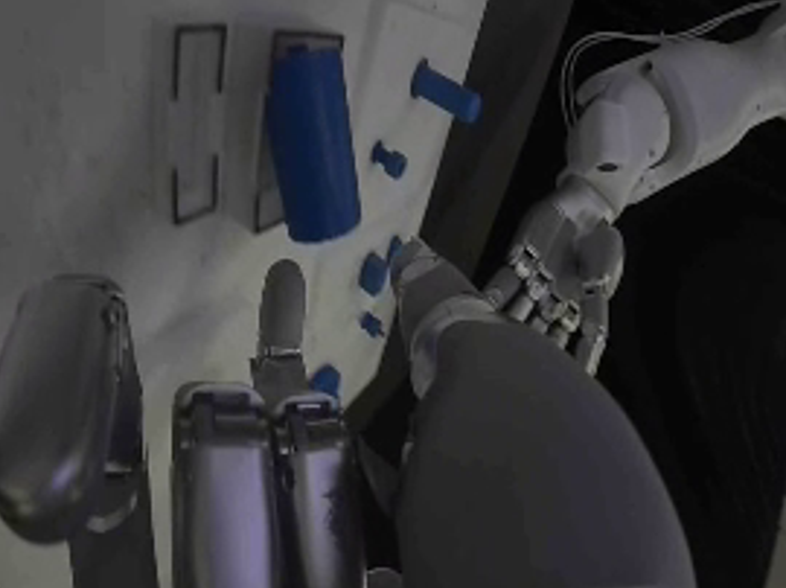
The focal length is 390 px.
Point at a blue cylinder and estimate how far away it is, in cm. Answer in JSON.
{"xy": [307, 109], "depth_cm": 12.8}
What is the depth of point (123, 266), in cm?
12.8
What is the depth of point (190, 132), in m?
0.116
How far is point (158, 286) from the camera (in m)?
0.148
